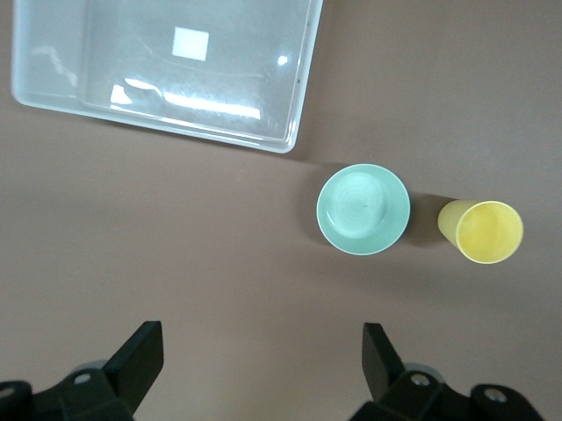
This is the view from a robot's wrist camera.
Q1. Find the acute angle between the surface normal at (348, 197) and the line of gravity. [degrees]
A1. About 1 deg

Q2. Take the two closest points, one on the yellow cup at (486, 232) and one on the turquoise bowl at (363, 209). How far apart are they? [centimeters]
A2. About 4.6 centimetres

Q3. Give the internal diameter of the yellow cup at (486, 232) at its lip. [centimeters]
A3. About 7.1 centimetres

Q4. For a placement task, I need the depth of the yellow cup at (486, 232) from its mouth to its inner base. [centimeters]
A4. About 7.0 centimetres

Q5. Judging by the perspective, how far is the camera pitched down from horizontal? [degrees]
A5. About 80 deg

